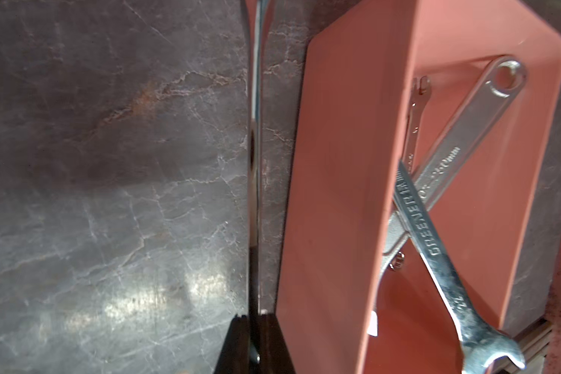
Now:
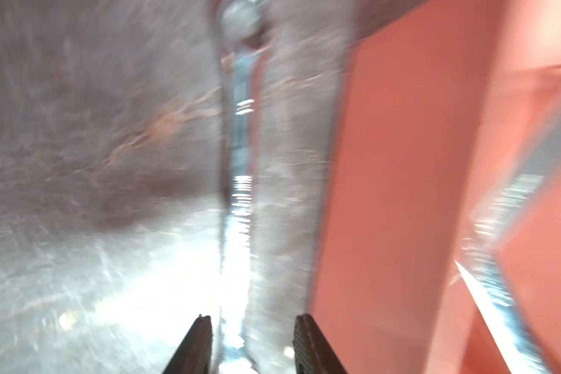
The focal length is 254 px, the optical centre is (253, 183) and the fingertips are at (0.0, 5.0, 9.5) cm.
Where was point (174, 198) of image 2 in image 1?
[155, 167]
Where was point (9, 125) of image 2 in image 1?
[5, 96]
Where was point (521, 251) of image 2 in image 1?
[447, 213]
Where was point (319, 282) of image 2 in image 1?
[284, 248]
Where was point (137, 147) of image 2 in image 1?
[121, 121]
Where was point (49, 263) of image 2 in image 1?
[39, 224]
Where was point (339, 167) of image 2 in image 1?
[297, 145]
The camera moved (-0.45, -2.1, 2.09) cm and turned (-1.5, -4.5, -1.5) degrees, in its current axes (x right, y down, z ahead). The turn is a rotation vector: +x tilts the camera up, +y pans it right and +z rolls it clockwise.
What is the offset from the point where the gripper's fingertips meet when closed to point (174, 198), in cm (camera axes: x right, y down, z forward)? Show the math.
Match in image 1: (155, 167)
Lens distortion: small
Without the rotation = (155, 167) rotated by (1.5, 4.5, 1.5) degrees = (178, 159)
Parallax in y = 159 - 198 = -39 px
Pixels from centre = 159 - 183 = -24 px
Depth = (focal length * move down - pixels from centre * move ahead) / parallax = (254 * (-2.1) - (-24) * 2.09) / (-39) = (-533.4 - (-50.16)) / (-39) = -483.24 / (-39) = 12.4 cm
Right of the camera = (x - centre x) * depth / focal length = (174 - 253) * 12.4 / 254 = -3.9 cm
Down from the camera = (y - centre y) * depth / focal length = (198 - 183) * 12.4 / 254 = 0.7 cm
From the fingertips = (right, down, depth) - fingertips = (-3.9, 0.7, 12.4) - (0.0, 5.0, 9.5) = (-3.9, -4.3, 2.9) cm
Between the fingers? no
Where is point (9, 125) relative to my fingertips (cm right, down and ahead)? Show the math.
Match in image 1: (5, 96)
Lens distortion: small, but non-square pixels can throw off triangulation
Depth by eye ~ 10.3 cm
Right of the camera ~ -9.9 cm
Down from the camera ~ -2.2 cm
From the fingertips = (right, down, depth) - fingertips = (-9.9, -2.2, 10.3) - (0.0, 5.0, 9.5) = (-9.9, -7.2, 0.8) cm
Between the fingers? no
